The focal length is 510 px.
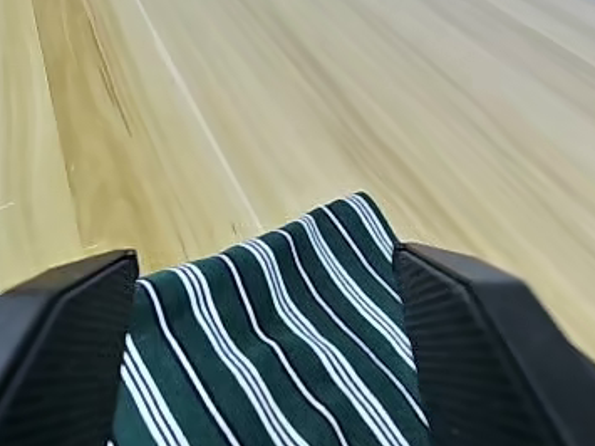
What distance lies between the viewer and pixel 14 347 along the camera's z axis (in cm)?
6.2

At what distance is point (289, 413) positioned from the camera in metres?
0.168

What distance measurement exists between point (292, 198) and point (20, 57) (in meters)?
0.175

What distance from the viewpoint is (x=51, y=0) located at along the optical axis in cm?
32.3

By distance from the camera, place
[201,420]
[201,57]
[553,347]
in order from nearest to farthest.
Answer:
[553,347] → [201,420] → [201,57]

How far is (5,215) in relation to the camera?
0.685ft

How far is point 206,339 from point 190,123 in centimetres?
14.0

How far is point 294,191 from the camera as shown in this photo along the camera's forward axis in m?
0.256

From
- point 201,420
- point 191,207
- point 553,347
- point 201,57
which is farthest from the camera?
point 201,57

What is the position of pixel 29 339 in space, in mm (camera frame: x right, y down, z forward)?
(-33, 14, 63)

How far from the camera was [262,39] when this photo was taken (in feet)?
1.177

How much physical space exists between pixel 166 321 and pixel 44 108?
0.149m

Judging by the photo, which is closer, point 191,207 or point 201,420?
point 201,420

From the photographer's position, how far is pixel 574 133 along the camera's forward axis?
37.6cm

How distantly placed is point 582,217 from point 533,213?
35 mm

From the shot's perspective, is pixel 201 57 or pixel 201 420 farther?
pixel 201 57

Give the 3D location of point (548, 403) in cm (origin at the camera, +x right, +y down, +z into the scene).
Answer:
(2.8, 2.0, 5.8)

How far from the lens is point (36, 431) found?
6.3cm

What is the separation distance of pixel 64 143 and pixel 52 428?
8.09 inches

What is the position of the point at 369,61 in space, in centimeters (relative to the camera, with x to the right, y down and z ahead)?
(5.4, -12.1, 37.5)

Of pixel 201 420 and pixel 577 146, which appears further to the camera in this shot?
pixel 577 146

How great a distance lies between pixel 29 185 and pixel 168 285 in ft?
0.294

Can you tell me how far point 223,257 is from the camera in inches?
7.86
